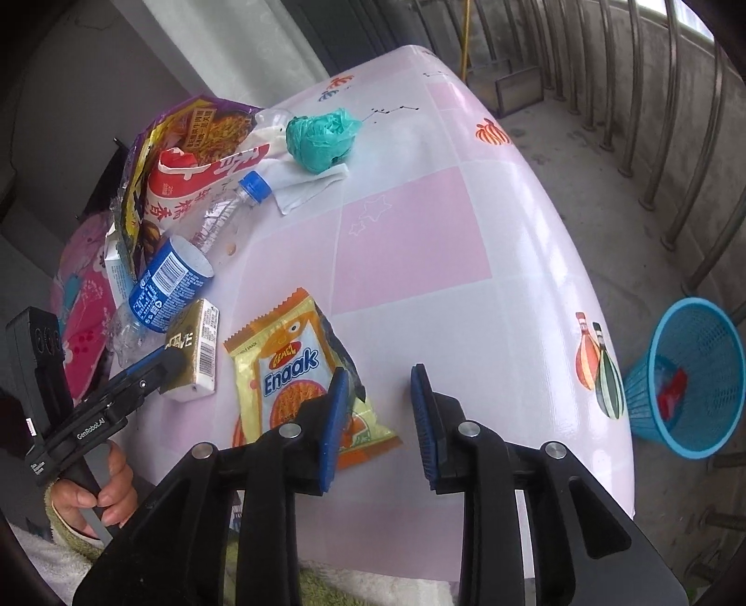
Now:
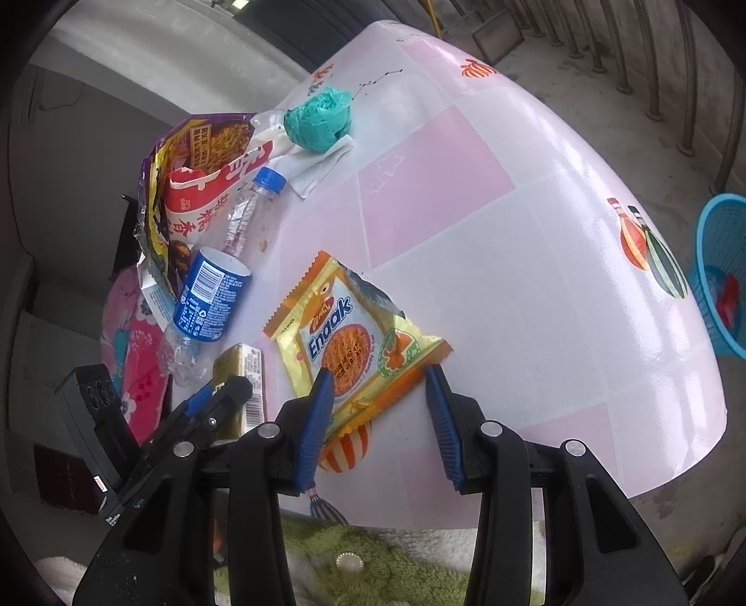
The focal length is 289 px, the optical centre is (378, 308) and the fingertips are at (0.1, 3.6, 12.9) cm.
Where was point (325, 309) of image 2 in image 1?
[289, 352]
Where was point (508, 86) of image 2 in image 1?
[516, 163]
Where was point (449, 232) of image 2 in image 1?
[415, 302]
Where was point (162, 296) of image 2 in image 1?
[122, 273]
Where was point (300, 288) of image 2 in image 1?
[270, 317]
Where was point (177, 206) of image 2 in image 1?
[159, 189]
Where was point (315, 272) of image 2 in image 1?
[289, 307]
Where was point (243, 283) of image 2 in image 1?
[204, 283]
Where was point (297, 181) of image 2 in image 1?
[281, 193]
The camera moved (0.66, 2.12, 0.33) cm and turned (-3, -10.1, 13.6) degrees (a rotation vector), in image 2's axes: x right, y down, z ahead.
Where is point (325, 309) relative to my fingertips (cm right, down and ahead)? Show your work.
Same point in image 1: (289, 352)
Lens distortion: too large to triangulate
Estimated depth ≈ 16.3 cm
Right of the camera = (x − centre x) × depth ÷ focal length = (325 − 378) × 16.3 ÷ 289 = -3.0 cm
Down from the camera = (y − centre y) × depth ÷ focal length = (309 − 308) × 16.3 ÷ 289 = 0.1 cm
From the fingertips = (right, down, depth) − fingertips = (-3.0, 0.1, 16.3) − (0.1, 3.6, 12.9) = (-3.1, -3.5, 3.4) cm
Between the fingers? no
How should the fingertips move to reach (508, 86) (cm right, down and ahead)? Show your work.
Same point in image 1: (516, 163)
Lens distortion: too large to triangulate
Estimated depth ≈ 14.3 cm
Right of the camera ≈ 9.2 cm
Down from the camera ≈ -15.7 cm
From the fingertips = (right, down, depth) − fingertips = (9.2, -15.7, 14.3) − (0.1, 3.6, 12.9) = (9.1, -19.3, 1.4) cm
Between the fingers? no
